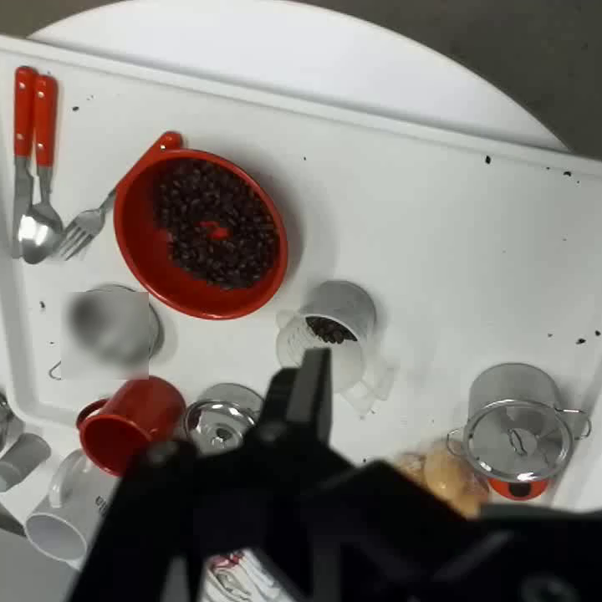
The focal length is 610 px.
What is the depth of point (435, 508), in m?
0.089
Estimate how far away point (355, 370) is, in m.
0.638
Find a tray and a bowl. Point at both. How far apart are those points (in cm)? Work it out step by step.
Tray: at (413, 209), depth ~ 56.0 cm
Bowl: at (181, 292), depth ~ 60.4 cm
Gap in the image plane ~ 23.9 cm
Depth gap = 60.4 - 56.0 = 4.4 cm
Total distance = sqrt(gap in the image plane**2 + depth gap**2) = sqrt(23.9**2 + 4.4**2) = 24.3 cm
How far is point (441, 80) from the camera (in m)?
0.503
